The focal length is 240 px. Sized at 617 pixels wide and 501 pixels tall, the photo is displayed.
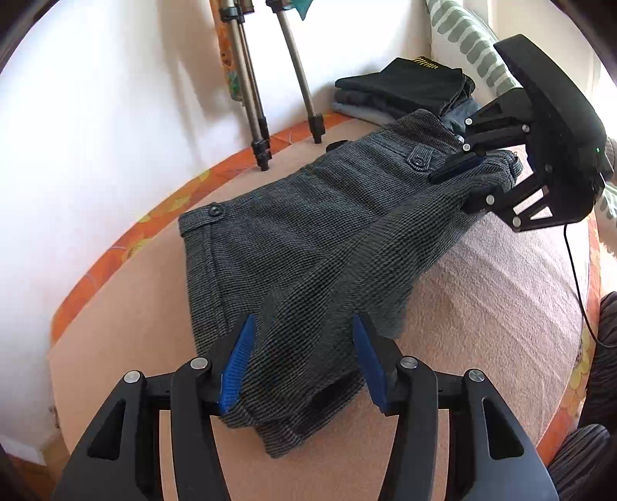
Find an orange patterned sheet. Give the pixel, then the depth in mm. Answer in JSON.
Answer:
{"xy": [127, 239], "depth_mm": 317}

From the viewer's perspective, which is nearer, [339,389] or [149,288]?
[339,389]

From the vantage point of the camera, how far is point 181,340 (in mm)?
203

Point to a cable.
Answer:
(579, 285)

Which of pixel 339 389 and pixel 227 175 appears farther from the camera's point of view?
pixel 227 175

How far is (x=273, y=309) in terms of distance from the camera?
16.8 centimetres

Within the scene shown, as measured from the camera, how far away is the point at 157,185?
1.080 ft

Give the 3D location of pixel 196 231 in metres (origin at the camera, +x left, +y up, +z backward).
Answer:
(0.118, 0.027, -0.239)

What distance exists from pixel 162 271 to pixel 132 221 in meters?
0.161

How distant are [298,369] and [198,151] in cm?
36.9

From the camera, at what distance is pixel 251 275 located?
0.702ft

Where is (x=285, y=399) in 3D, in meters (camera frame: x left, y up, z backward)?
(0.011, -0.090, -0.128)

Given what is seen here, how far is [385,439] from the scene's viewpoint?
0.129 metres

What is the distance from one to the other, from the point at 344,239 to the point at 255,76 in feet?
1.006

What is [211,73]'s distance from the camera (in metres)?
0.267

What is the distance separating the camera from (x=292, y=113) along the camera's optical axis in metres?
0.412

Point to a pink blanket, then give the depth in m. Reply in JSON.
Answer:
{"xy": [481, 292], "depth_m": 0.179}

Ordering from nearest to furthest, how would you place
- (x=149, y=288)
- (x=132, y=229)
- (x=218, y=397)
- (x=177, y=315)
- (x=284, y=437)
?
(x=218, y=397) → (x=284, y=437) → (x=177, y=315) → (x=149, y=288) → (x=132, y=229)

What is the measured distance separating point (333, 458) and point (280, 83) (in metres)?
0.525

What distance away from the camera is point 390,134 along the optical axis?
0.968 feet
